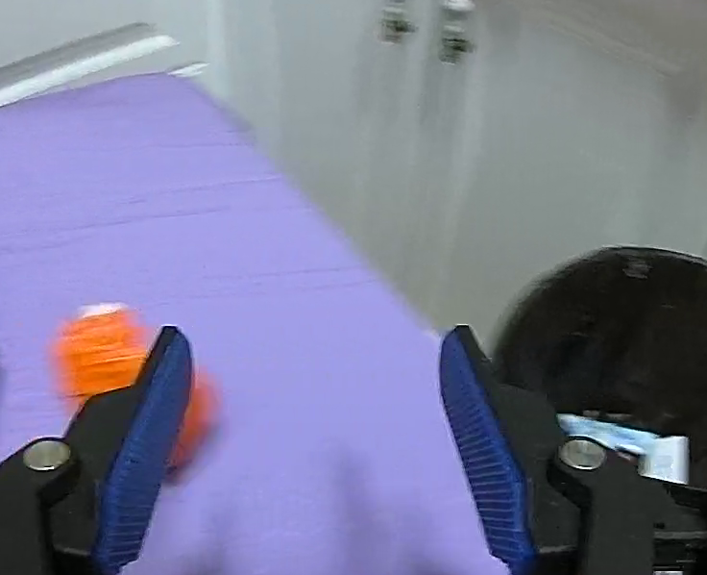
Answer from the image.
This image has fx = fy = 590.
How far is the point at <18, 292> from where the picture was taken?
9.2 inches
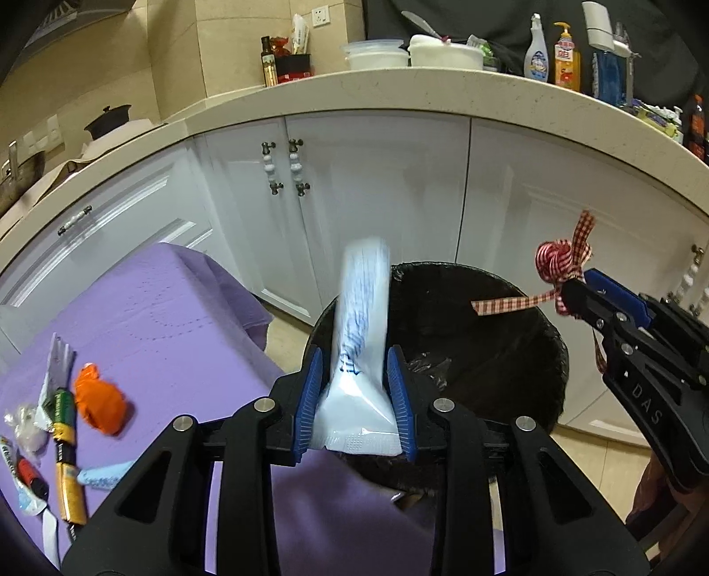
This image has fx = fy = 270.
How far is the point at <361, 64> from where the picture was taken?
22.0 inches
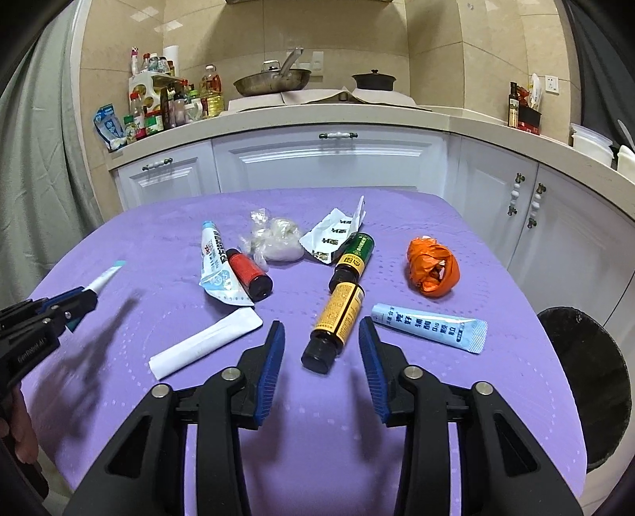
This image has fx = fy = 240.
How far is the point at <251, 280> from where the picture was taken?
7.6 inches
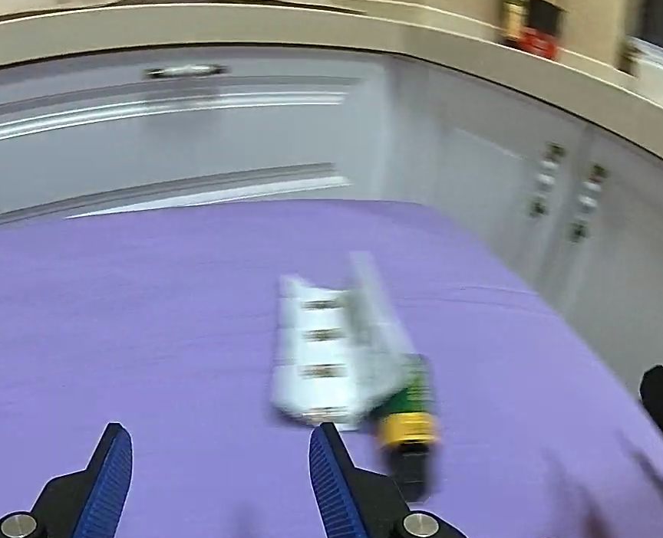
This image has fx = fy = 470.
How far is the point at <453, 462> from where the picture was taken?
8.2 inches
